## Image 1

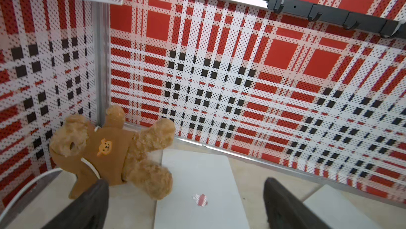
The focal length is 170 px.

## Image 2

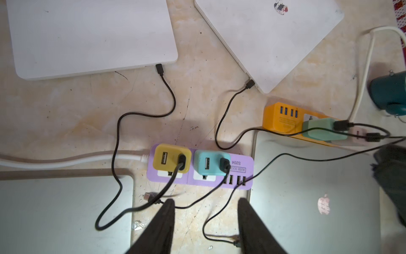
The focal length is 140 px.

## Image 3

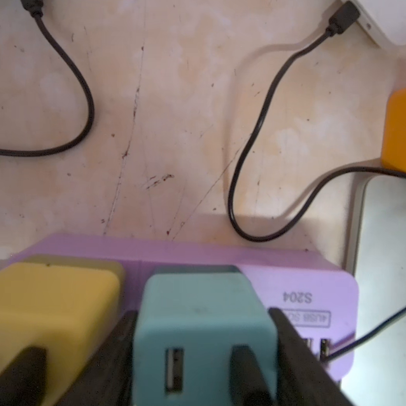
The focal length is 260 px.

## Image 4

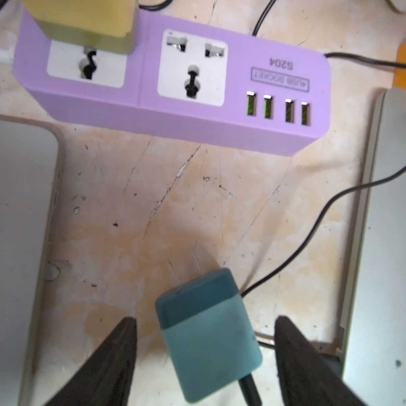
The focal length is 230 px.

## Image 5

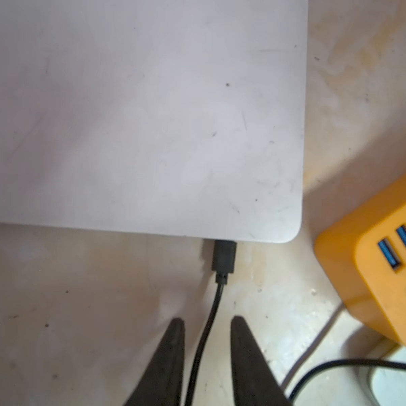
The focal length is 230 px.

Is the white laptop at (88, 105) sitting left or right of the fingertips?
left
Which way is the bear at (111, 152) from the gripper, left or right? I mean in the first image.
left
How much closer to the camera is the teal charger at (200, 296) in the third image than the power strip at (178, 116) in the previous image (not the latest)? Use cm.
2.5 cm
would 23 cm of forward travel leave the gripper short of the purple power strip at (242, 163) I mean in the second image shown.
no
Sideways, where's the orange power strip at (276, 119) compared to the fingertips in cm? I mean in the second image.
12.5 cm to the right
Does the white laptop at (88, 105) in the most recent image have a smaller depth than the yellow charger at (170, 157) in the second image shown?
yes
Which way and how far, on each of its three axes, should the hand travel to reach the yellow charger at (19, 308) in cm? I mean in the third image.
4.9 cm to the left / 2.7 cm up / 1.5 cm back
